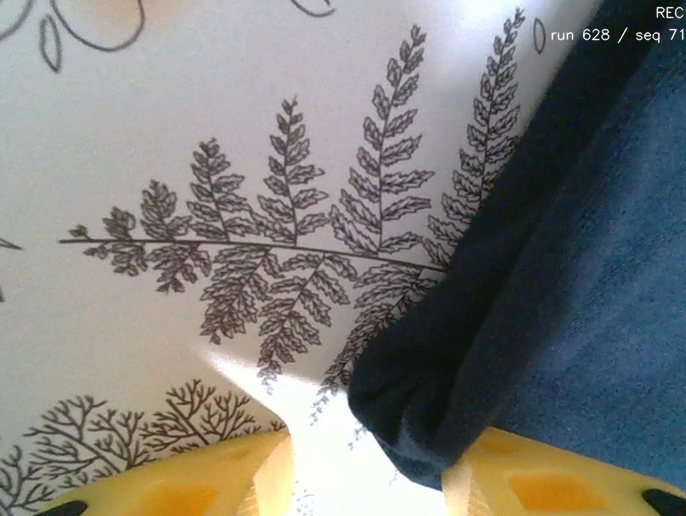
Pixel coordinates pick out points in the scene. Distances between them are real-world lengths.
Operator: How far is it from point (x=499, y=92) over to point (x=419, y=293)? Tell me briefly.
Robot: Around 1.4 in.
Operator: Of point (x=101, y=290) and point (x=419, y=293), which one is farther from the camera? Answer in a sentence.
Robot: Point (x=419, y=293) is deeper.
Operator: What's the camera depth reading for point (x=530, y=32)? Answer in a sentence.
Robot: It's about 3.0 in away.
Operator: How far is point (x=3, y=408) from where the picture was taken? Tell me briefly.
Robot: Around 2.6 in.
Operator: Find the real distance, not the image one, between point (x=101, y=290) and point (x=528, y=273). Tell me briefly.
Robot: Roughly 2.5 in in a straight line.
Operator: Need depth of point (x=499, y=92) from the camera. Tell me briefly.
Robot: About 3.1 in from the camera.
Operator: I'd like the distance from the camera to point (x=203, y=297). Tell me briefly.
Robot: Somewhere near 2.8 in.
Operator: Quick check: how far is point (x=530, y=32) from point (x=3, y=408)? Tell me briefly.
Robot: Around 3.7 in.
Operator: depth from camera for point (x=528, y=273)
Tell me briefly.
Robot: Close to 3.1 in.
